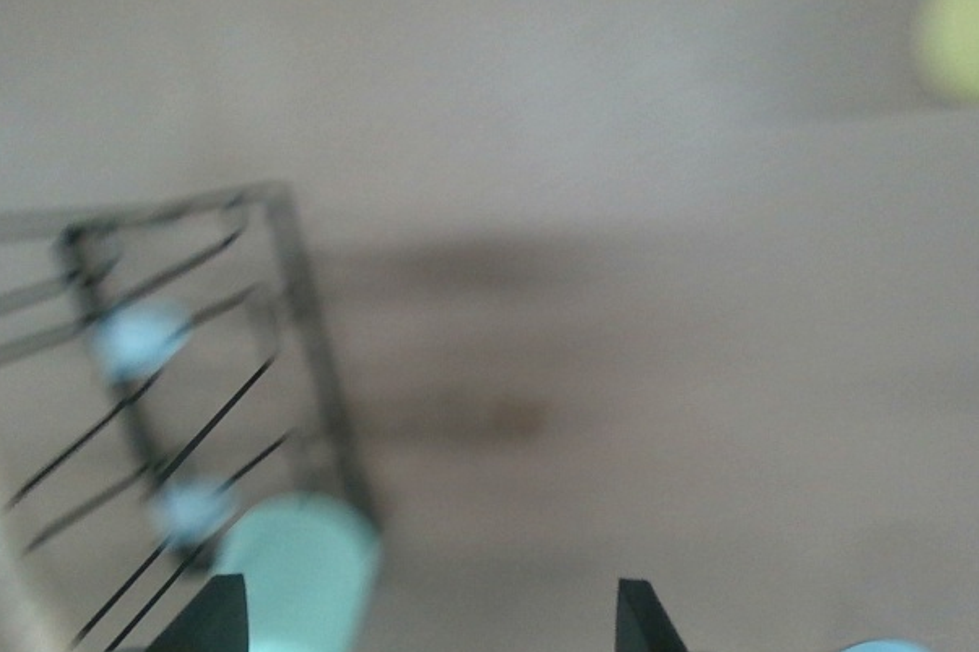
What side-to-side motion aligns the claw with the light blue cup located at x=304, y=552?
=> Left 6.8 centimetres
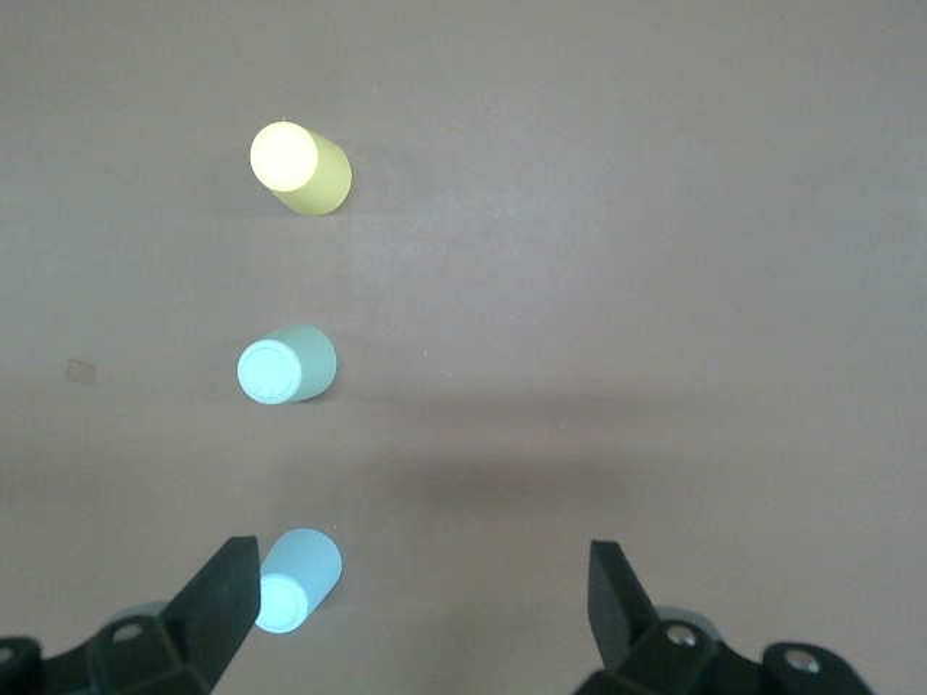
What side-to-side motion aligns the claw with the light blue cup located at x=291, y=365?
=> Left 13.5 centimetres
